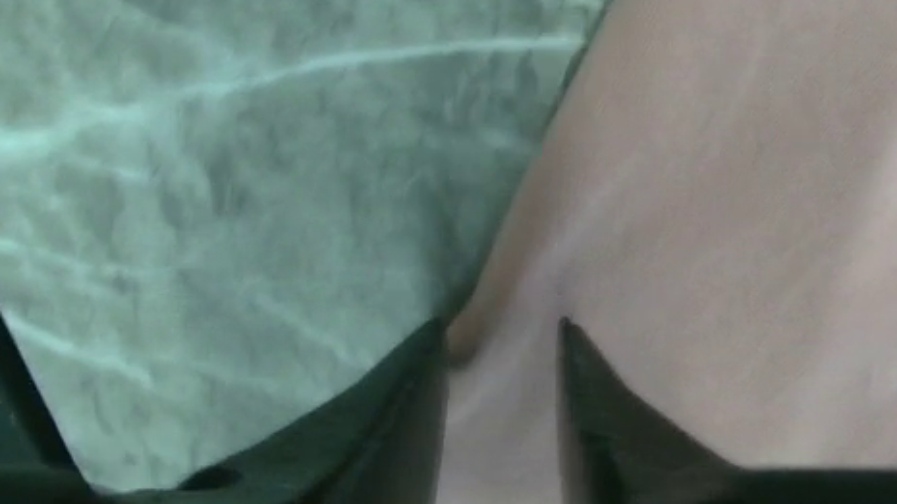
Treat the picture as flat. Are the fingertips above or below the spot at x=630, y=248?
Below.

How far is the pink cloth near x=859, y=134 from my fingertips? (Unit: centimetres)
7.8 centimetres.

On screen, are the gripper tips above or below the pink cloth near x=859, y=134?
Below.

